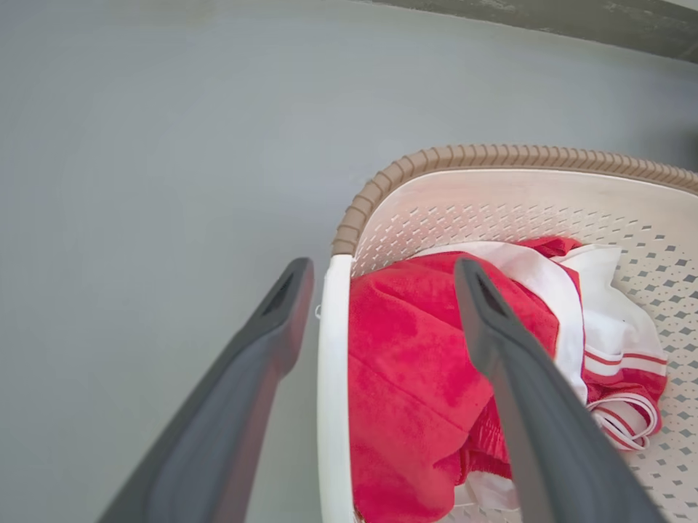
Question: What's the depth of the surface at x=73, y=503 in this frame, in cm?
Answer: 22.4cm

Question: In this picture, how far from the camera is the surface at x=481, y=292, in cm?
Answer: 8.5cm

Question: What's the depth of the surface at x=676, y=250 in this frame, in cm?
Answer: 21.1cm

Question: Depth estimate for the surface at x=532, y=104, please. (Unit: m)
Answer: 0.339m

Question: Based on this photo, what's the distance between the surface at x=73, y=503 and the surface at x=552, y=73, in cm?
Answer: 54.1cm

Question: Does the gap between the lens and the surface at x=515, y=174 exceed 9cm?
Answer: Yes

